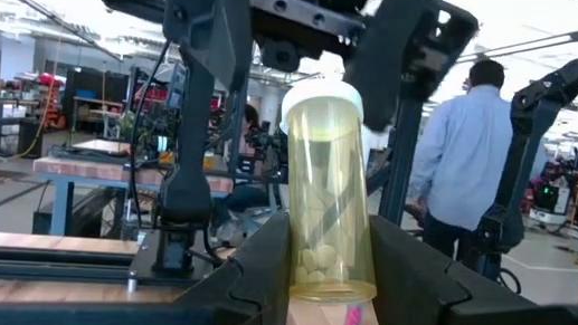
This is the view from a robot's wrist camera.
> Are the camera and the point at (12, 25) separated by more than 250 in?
Nope
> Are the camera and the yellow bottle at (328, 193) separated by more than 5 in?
Nope
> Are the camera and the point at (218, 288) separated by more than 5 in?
Nope
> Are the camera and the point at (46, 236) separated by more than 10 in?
Yep
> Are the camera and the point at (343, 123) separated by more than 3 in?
Yep
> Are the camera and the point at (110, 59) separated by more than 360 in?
Nope
